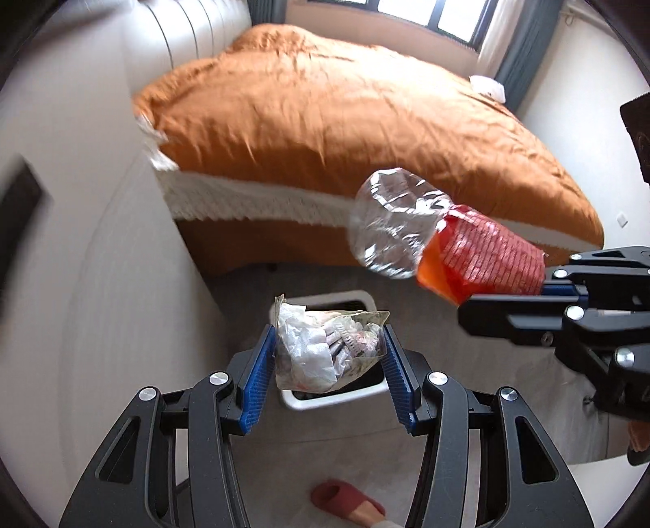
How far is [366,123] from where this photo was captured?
0.458 metres

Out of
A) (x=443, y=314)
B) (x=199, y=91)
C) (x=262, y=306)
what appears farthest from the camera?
(x=443, y=314)

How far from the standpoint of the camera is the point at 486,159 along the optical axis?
0.503 metres

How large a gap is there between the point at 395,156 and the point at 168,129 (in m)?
0.438

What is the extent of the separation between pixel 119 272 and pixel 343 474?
72.5 centimetres

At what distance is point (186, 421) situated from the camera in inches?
2.41

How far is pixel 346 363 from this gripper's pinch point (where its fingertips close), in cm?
3.3

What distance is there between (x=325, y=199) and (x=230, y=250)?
0.924 feet

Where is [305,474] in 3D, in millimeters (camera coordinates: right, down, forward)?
(-54, 562, 523)

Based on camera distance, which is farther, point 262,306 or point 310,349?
point 262,306

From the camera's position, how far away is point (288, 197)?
425 millimetres

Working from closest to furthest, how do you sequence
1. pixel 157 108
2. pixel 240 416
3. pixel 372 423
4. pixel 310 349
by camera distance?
1. pixel 240 416
2. pixel 310 349
3. pixel 157 108
4. pixel 372 423

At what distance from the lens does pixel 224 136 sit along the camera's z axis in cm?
36.0

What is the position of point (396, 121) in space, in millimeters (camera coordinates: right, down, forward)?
(168, -353, 495)

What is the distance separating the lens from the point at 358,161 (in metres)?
0.413

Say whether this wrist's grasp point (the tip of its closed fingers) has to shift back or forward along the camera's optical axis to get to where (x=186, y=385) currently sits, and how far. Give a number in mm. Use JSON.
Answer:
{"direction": "forward", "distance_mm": 148}

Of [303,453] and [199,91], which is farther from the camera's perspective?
[303,453]

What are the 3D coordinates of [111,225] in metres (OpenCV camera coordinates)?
(-0.165, -0.036, 0.139)

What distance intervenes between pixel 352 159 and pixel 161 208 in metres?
0.321

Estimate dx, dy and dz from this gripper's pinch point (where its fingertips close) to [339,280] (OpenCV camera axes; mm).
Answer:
(51, -4, 715)

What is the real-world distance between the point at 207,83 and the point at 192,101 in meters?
0.138

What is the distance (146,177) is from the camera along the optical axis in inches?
7.42

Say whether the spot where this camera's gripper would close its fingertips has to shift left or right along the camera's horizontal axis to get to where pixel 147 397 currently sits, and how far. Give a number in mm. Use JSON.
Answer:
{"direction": "left", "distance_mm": 58}

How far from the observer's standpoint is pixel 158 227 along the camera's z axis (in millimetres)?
228

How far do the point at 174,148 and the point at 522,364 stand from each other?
1356 millimetres

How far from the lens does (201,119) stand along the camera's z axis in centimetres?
36.7

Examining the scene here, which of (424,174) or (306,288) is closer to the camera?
(424,174)
